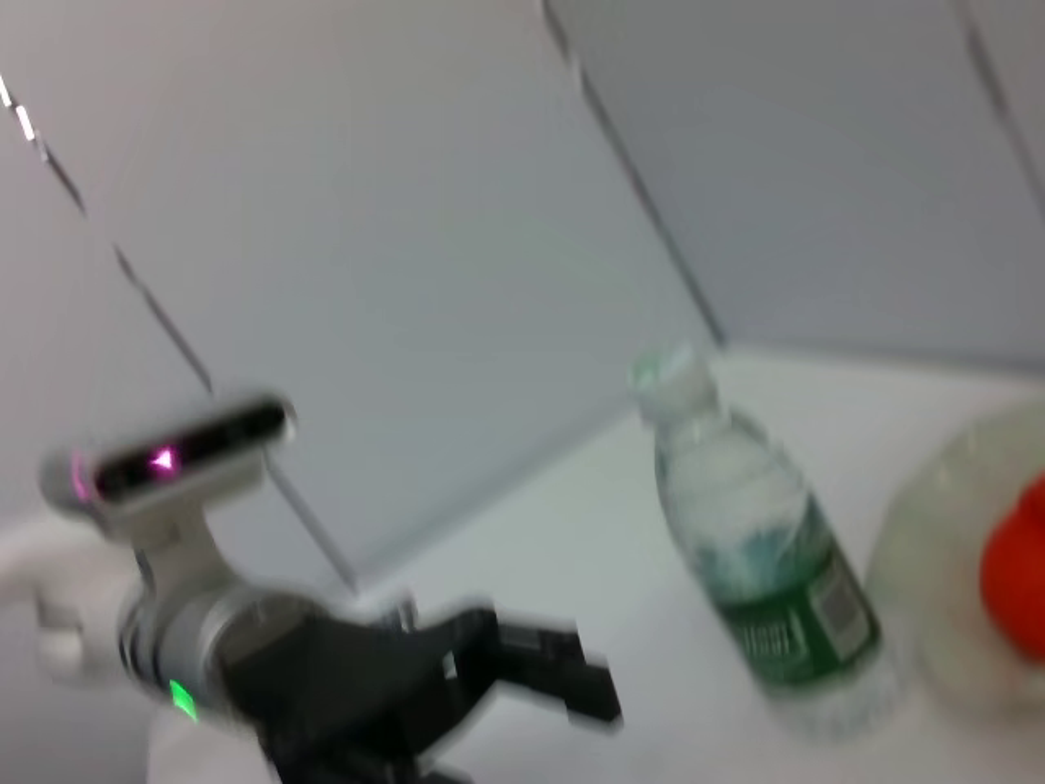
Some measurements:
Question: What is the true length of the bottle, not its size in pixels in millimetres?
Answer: 177 mm

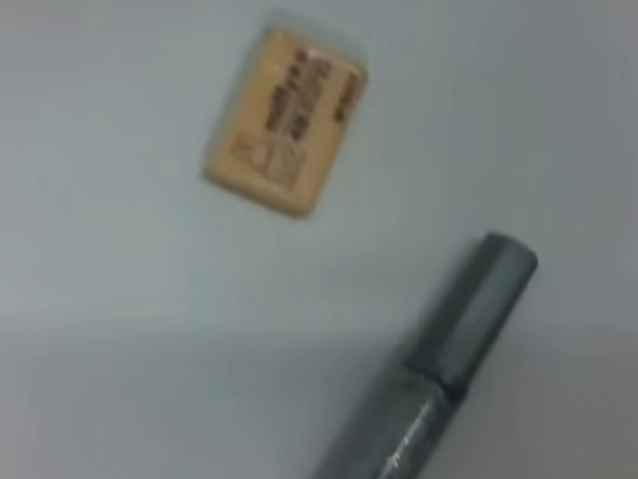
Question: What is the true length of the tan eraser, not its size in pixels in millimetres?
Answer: 32 mm

